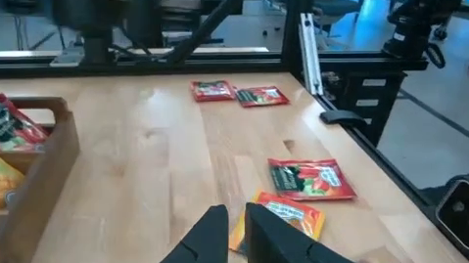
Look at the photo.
> Forward gap along the approach axis between gripper tips and the red sachet at pixel x=305, y=179 (centimetres)?
The red sachet at pixel x=305, y=179: 19.7cm.
> Check: the red sachet at pixel x=305, y=179 lies to the left of the end effector? Write 1 for yes and 0 for no.
0
